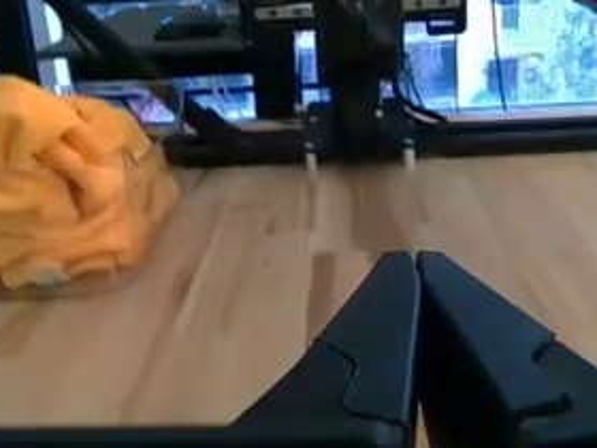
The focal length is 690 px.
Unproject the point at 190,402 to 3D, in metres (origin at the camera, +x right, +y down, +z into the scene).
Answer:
(-0.059, 0.099, 0.405)

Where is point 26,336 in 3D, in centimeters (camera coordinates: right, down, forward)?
(-18.0, 7.3, 48.3)

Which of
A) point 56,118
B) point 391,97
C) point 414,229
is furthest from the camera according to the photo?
point 391,97

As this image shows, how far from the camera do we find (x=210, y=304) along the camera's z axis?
1.651 ft

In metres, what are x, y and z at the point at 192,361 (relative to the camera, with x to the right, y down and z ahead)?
(-0.063, 0.083, 0.439)

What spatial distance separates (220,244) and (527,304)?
0.842 feet

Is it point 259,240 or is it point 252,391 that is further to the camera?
point 259,240

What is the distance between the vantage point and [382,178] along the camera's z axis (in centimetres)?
71.1

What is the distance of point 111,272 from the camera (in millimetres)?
559

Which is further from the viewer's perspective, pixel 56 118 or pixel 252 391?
pixel 56 118

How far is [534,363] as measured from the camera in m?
0.07

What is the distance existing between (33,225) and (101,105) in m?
0.10

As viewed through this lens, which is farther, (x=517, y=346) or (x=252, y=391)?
(x=252, y=391)

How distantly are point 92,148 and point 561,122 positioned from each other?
0.55 m

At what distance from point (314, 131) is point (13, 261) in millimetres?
372

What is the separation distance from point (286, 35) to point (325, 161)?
0.21m

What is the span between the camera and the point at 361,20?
52.2 cm

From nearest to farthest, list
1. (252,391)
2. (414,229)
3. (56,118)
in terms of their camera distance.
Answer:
(252,391)
(56,118)
(414,229)

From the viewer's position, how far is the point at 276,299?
50.2 cm

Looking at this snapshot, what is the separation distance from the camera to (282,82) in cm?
116.5

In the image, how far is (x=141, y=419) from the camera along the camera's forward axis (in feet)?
1.30

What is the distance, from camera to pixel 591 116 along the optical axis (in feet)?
2.65
